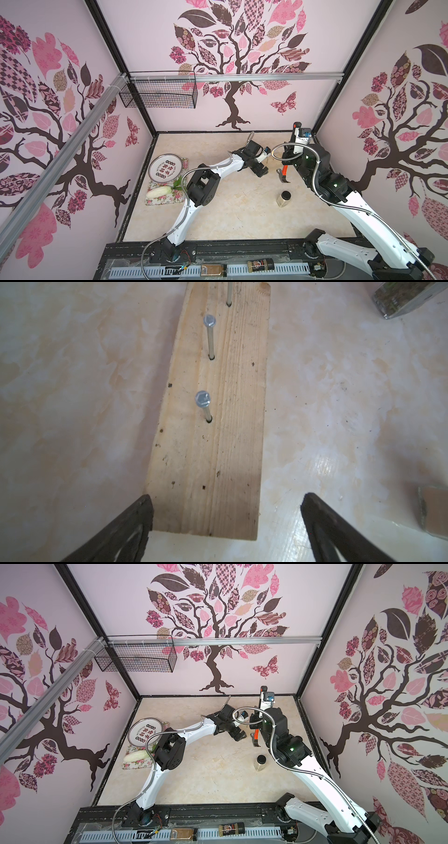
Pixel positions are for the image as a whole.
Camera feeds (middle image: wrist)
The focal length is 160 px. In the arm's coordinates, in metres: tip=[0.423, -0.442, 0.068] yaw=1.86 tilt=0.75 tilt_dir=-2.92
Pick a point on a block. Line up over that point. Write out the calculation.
Block: at (213, 451)
Going straight down, the gripper lands at: (224, 499)
Offset right in the picture ≈ -0.009 m
Offset up in the picture ≈ 0.031 m
Picture right, in the arm's axes = (cos(yaw), sin(yaw)) = (cos(1.86), sin(1.86)) = (-0.285, 0.958)
Picture up, in the arm's axes = (-sin(yaw), cos(yaw)) = (-0.958, -0.285)
Move = offset right × picture right + offset up × picture up = -0.009 × (-0.285, 0.958) + 0.031 × (-0.958, -0.285) = (-0.027, -0.017) m
Goal = tip + move = (0.423, -0.442) + (-0.027, -0.017) = (0.396, -0.459) m
Length of the move = √((-0.027)² + (-0.017)²) = 0.032 m
Lined up already (within 0.02 m)? 0.032 ≥ 0.02, so no
